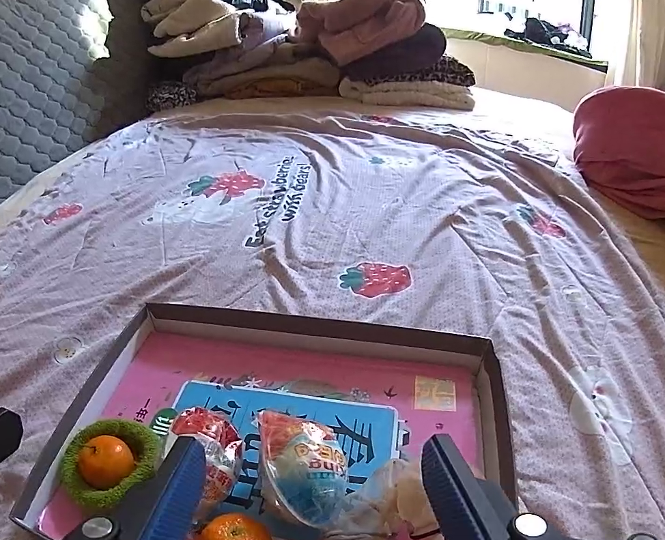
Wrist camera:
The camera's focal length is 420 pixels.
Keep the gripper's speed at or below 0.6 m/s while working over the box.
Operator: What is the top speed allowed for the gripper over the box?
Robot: 0.6 m/s
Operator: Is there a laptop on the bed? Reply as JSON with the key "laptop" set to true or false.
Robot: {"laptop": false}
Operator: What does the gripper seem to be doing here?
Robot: Picking up or sorting items in a shallow box
Operator: Who's farther from the camera here, the mandarin at column 104, row 461 or the shallow brown tray at column 485, row 349?
Robot: the shallow brown tray
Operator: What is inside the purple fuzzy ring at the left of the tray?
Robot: The ring is green; it holds an orange fruit.
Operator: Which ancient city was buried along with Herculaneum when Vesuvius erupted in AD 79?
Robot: Pompeii
